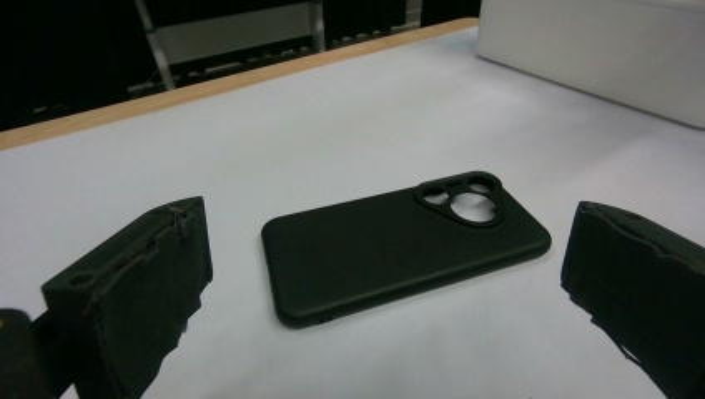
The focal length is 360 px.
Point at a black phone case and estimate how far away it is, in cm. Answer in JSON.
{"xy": [361, 253], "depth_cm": 20.1}
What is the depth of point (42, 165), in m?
0.290
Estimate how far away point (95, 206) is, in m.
0.250
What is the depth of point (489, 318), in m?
0.180
